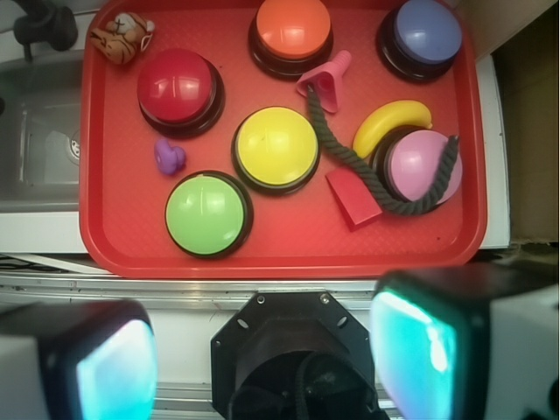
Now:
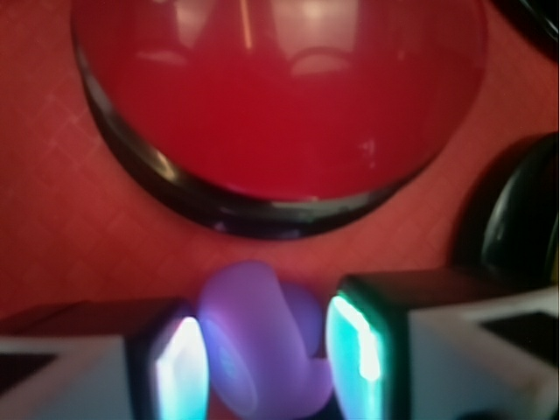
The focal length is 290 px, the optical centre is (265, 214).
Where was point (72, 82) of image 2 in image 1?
[136, 102]
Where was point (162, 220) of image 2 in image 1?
[154, 134]
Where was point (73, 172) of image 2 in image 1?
[135, 123]
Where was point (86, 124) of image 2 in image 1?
[139, 112]
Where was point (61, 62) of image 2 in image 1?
[133, 97]
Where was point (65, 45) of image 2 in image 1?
[134, 93]
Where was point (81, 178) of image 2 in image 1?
[137, 124]
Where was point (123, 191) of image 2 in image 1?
[146, 127]
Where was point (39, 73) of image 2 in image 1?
[128, 99]
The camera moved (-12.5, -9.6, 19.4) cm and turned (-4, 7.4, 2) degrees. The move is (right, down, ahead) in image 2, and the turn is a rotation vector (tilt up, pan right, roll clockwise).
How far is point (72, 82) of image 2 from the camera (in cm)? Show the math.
Same point in image 1: (136, 102)
Lens distortion: too large to triangulate
Depth ≈ 6.6 cm
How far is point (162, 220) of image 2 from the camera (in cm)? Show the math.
Same point in image 1: (154, 134)
Lens distortion: small
Without the rotation = (154, 134) rotated by (4, -7.4, -2) degrees = (102, 111)
Disparity in y = 111 - 220 = -109 px
Pixels from centre = 111 - 214 = -103 px
Depth = (focal length × move down - pixels from centre × move ahead) / disparity = (290 × (-9.6) - (-103) × 19.4) / (-109) = (-2784 - (-1998.2)) / (-109) = -785.8 / (-109) = 7.2 cm
